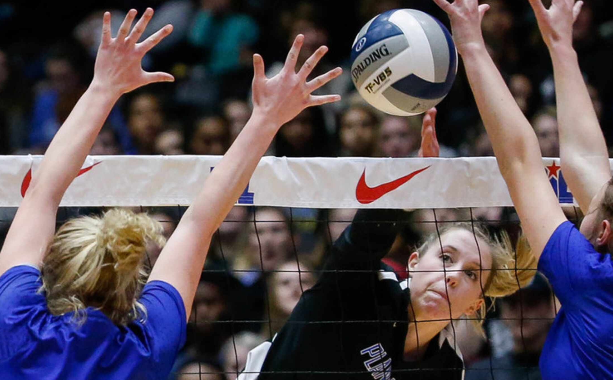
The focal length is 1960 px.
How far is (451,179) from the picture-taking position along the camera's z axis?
766cm

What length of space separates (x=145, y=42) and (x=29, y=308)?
1.46 metres

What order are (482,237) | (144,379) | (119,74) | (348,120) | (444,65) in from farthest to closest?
(348,120)
(482,237)
(444,65)
(119,74)
(144,379)

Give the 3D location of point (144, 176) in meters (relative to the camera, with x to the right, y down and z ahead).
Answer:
(-0.63, -0.05, 7.65)

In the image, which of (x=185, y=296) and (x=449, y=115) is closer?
(x=185, y=296)

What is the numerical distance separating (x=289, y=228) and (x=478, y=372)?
1.86m

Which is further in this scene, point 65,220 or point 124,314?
point 65,220

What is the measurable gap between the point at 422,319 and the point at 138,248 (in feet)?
12.3

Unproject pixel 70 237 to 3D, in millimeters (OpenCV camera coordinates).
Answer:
(-592, 119, 4923)

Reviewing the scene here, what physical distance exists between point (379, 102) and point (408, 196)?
0.60m

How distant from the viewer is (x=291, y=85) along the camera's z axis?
5961 mm

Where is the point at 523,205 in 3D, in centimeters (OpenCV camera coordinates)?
(65, 5, 584)

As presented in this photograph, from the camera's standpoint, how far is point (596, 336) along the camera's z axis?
533 centimetres

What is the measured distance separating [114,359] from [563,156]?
2.35 meters

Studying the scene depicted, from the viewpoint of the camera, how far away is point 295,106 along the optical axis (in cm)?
598

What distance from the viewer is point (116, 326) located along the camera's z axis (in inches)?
191

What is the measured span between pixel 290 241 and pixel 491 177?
568cm

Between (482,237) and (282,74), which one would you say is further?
(482,237)

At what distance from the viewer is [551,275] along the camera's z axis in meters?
5.57

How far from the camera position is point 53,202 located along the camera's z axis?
211 inches

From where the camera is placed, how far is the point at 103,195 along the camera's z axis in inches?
301

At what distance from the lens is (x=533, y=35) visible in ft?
53.8

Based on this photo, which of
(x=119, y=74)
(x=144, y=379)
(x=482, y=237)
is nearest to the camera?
(x=144, y=379)
